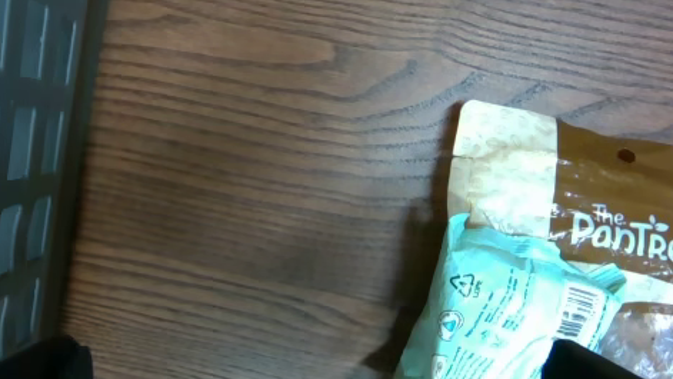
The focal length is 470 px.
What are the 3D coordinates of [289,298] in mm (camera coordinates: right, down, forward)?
(-25, 56, 238)

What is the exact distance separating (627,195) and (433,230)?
3.30 inches

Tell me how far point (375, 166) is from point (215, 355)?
0.428 feet

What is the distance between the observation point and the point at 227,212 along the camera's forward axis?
0.23 metres

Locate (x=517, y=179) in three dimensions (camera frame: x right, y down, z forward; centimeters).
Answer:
(7.8, -0.4, 20.6)

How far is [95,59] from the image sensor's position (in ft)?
0.73

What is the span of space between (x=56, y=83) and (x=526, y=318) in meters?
0.21

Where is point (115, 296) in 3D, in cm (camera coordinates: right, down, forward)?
(-11.8, 5.7, 23.9)

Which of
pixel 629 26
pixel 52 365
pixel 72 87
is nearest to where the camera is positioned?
pixel 52 365

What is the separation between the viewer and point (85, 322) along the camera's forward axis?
9.45 inches

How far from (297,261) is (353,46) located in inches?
4.32

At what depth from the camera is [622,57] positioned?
0.23 metres

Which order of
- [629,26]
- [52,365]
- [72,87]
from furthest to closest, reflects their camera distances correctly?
[629,26]
[72,87]
[52,365]

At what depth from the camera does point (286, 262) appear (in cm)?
23.7

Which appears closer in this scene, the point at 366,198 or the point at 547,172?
the point at 547,172

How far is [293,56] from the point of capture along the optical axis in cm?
22.8

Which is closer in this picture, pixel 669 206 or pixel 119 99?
pixel 669 206

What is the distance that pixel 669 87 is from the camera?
8.98 inches

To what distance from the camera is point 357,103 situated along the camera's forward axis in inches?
9.03

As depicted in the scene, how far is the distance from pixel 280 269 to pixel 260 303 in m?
0.02

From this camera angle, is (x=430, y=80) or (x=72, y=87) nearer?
(x=72, y=87)

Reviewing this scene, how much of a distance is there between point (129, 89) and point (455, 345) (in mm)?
194

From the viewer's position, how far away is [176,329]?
240mm
